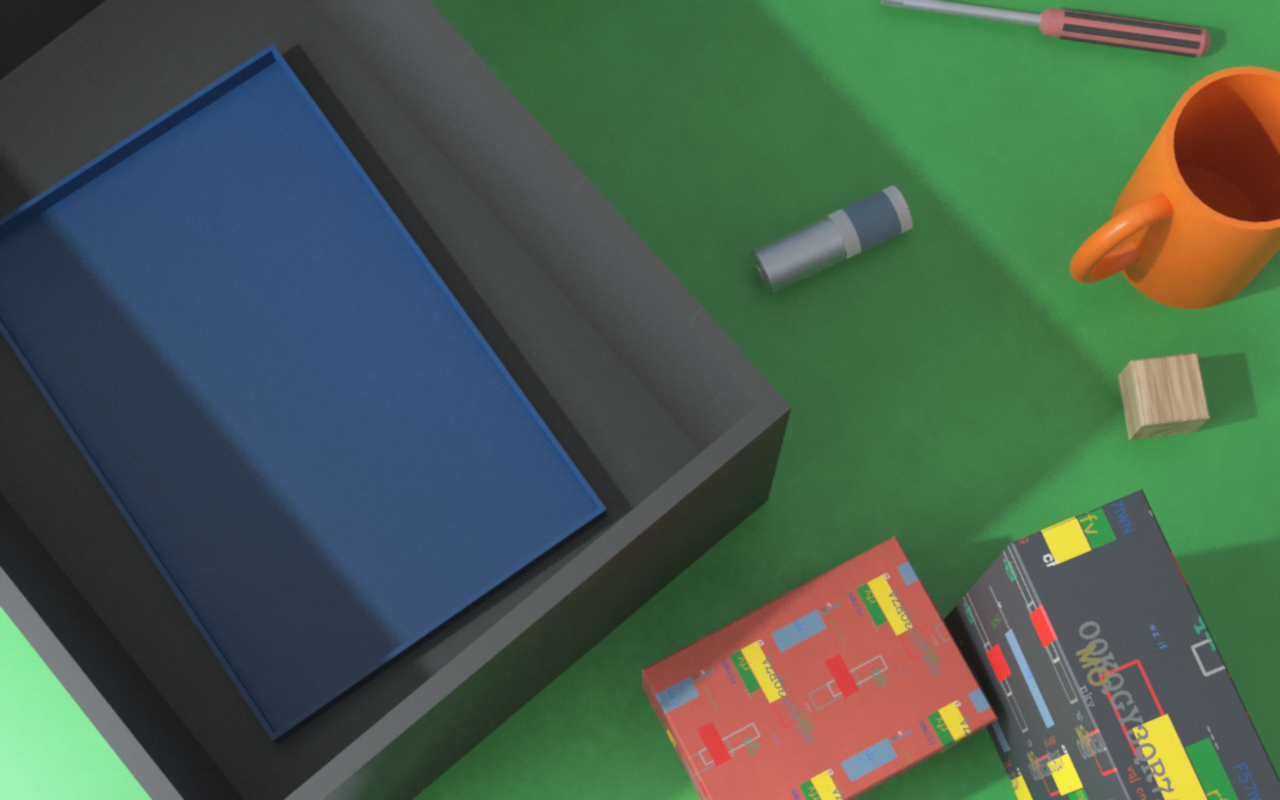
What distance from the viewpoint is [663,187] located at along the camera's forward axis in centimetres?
100.2

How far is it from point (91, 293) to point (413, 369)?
0.483ft

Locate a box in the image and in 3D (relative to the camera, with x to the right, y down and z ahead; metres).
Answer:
(820,688), at (0.071, 0.114, 0.884)

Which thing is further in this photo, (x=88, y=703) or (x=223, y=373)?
(x=223, y=373)

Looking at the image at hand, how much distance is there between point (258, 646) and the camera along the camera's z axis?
0.948m

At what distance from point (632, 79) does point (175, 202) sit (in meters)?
0.213

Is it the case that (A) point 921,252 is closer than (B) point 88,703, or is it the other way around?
(B) point 88,703

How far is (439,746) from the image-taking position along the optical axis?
0.867m

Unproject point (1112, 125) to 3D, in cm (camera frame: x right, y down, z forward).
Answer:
(21.3, -12.4, 100.8)

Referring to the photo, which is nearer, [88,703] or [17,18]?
[88,703]

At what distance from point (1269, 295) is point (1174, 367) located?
0.233ft

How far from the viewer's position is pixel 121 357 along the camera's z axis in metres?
0.979

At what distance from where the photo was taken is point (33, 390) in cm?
97.8

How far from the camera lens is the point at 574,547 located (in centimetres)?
96.0

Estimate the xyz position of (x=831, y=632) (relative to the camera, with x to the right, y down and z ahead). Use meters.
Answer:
(0.076, 0.093, 0.889)

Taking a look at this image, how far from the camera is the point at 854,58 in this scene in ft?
3.335

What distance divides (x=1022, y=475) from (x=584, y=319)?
20.3 centimetres

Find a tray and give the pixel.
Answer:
(281, 393)

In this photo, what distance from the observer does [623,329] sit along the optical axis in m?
0.924
